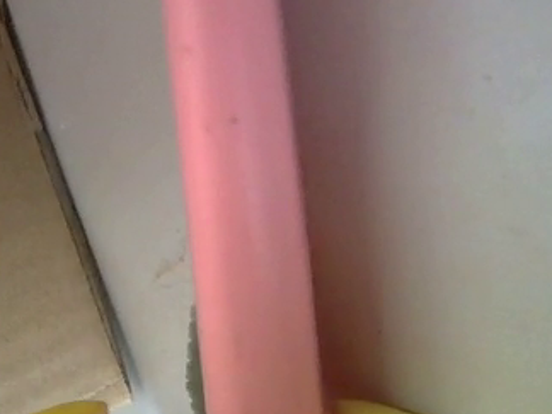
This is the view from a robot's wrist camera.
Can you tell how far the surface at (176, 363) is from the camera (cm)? Close to 13.4 centimeters.
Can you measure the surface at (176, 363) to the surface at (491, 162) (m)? Somewhere around 0.087 meters.
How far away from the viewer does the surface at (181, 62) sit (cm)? It's about 7.0 centimeters away.
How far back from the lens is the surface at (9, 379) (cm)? Its depth is about 13.9 centimeters.
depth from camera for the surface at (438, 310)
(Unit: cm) Depth: 7.8 centimeters.
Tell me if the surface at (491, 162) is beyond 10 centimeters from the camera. No
